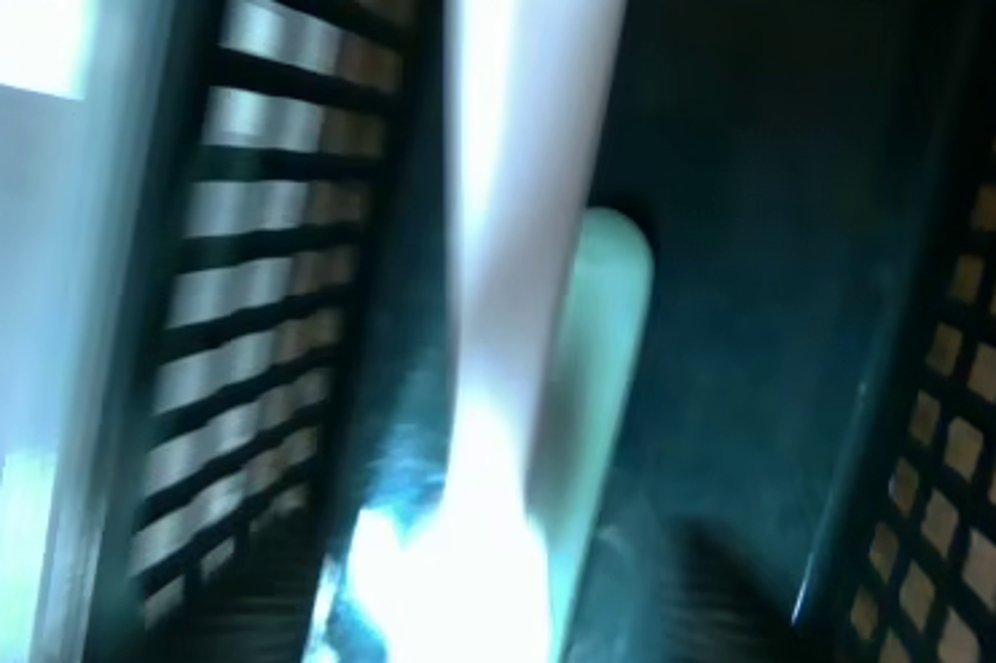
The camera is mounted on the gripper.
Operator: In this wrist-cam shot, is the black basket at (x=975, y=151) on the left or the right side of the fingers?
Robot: Right
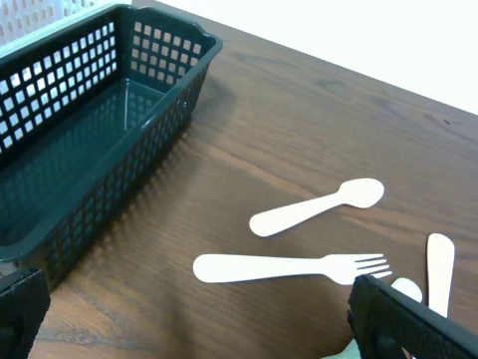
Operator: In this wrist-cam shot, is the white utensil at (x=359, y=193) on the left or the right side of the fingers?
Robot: Right
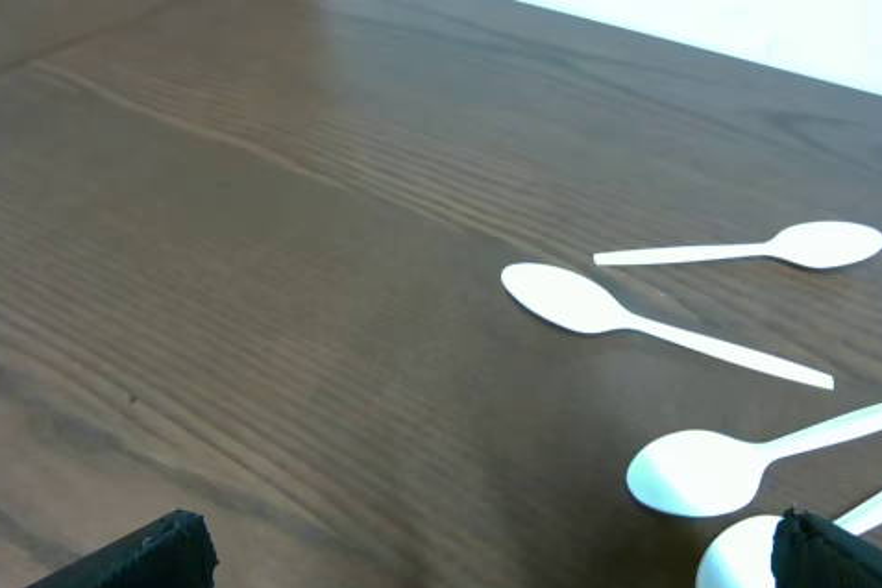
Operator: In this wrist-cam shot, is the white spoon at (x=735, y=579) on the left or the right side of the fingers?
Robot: Right
